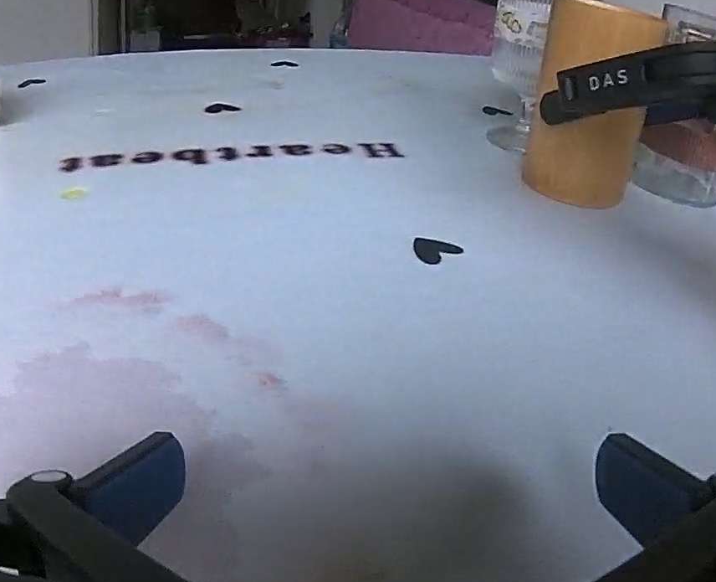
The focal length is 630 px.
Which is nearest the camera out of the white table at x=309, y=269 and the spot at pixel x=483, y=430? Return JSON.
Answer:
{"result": "spot at pixel x=483, y=430"}
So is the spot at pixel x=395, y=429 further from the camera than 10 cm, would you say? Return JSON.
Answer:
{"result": true}
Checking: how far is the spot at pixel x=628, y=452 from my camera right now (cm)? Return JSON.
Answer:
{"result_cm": 12.3}
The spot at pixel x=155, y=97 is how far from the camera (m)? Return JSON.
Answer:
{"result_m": 0.483}
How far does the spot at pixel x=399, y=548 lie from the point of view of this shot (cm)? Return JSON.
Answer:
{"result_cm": 15.3}
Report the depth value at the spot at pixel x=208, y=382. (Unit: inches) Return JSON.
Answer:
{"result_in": 8.0}
